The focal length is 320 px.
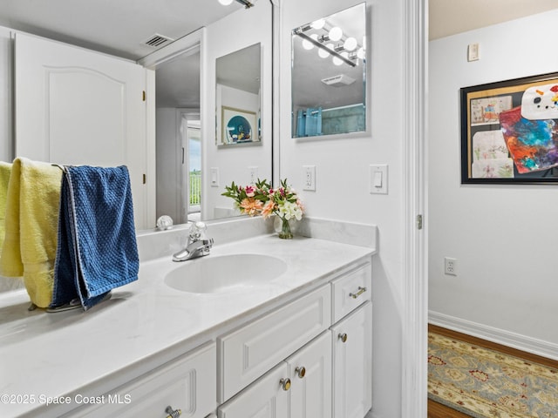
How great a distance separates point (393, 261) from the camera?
1.34m

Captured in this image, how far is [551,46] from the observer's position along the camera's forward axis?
1930 millimetres

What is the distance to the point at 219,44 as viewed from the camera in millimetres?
1481

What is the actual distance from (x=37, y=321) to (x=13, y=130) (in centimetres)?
53

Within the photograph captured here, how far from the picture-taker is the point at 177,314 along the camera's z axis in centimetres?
72

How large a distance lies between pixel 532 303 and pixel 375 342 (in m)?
1.38

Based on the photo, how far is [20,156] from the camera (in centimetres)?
89

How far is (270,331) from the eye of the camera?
843mm

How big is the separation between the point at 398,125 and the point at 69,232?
46.3 inches

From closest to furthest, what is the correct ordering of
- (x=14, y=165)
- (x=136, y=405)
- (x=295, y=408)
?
1. (x=136, y=405)
2. (x=14, y=165)
3. (x=295, y=408)

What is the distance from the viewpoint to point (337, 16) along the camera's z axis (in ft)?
4.70

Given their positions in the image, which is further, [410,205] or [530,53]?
[530,53]

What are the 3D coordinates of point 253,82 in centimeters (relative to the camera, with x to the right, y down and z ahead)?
(-13, -66, 168)

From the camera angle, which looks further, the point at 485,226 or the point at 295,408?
the point at 485,226

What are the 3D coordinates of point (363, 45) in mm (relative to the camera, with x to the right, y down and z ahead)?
(356, -692, 1361)

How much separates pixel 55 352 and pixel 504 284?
2.50 m

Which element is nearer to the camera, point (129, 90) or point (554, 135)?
point (129, 90)

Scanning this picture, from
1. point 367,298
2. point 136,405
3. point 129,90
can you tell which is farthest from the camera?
point 367,298

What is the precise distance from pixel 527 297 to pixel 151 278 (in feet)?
7.57

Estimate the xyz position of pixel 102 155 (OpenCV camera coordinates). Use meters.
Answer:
(-0.57, -0.17, 1.04)

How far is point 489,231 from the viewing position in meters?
2.20

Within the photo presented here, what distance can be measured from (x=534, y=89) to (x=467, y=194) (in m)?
0.74

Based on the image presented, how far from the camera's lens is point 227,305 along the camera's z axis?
765mm
